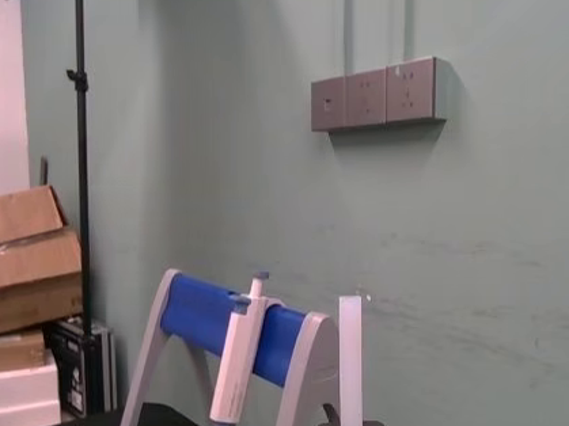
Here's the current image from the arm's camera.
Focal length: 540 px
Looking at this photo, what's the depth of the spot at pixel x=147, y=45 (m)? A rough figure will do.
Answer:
1.53
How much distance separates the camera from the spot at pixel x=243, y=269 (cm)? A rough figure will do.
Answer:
119
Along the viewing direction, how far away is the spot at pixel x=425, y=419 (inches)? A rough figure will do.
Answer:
32
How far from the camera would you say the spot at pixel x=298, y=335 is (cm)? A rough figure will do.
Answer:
48
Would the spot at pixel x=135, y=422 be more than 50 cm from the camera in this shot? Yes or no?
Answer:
Yes
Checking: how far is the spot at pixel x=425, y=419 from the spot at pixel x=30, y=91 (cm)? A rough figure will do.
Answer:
229
